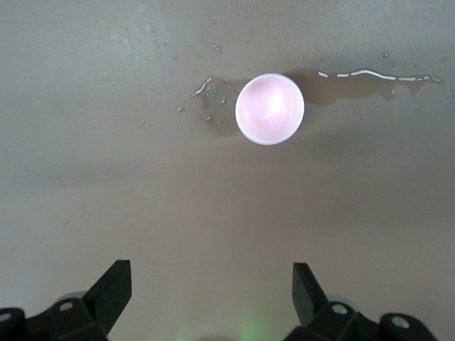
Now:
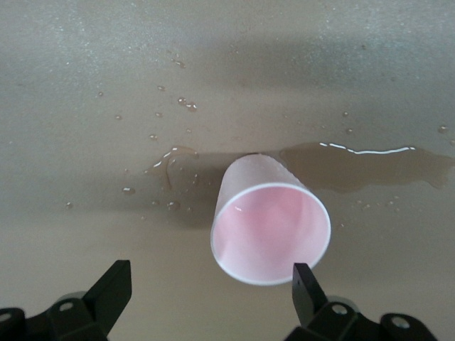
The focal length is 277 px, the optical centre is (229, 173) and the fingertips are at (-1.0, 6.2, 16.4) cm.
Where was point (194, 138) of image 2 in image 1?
[222, 70]
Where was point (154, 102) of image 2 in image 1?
[197, 47]
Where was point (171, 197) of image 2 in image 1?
[208, 113]
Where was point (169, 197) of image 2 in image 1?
[207, 113]
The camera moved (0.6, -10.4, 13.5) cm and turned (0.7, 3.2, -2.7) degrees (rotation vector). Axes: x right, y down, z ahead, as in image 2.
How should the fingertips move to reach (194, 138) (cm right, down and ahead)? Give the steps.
In image 1: (222, 70)
Lens distortion: small
Corrected for the turn = (222, 70) rotated by (-0.7, -3.2, 2.7) degrees = (211, 73)
Shift in y = 73 - 138 = -65 px
Pixels from centre = 73 - 173 = -100 px
Depth = (focal length * move down - pixels from centre * move ahead) / shift = (277 * (-10.4) - (-100) * 13.5) / (-65) = (-2880.8 - (-1350)) / (-65) = -1530.8 / (-65) = 23.6 cm
Right of the camera = (x - centre x) * depth / focal length = (194 - 229) * 23.6 / 277 = -3.0 cm
Down from the camera = (y - centre y) * depth / focal length = (138 - 173) * 23.6 / 277 = -3.0 cm
Offset = (right, down, depth) - fingertips = (-3.0, -3.0, 23.6) - (-1.0, 6.2, 16.4) = (-2.0, -9.2, 7.2) cm
If I closed now, would that point be between the fingertips? no
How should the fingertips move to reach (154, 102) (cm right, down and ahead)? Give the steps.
In image 1: (197, 47)
Lens distortion: small
Corrected for the turn = (197, 47) rotated by (-0.7, -3.2, 2.7) degrees = (187, 48)
Shift in y = 48 - 102 = -54 px
Pixels from centre = 48 - 173 = -125 px
Depth = (focal length * move down - pixels from centre * move ahead) / shift = (277 * (-10.4) - (-125) * 13.5) / (-54) = (-2880.8 - (-1687.5)) / (-54) = -1193.3 / (-54) = 22.1 cm
Right of the camera = (x - centre x) * depth / focal length = (154 - 229) * 22.1 / 277 = -6.0 cm
Down from the camera = (y - centre y) * depth / focal length = (102 - 173) * 22.1 / 277 = -5.7 cm
Offset = (right, down, depth) - fingertips = (-6.0, -5.7, 22.1) - (-1.0, 6.2, 16.4) = (-5.0, -11.9, 5.7) cm
If I closed now, would that point be between the fingertips? no
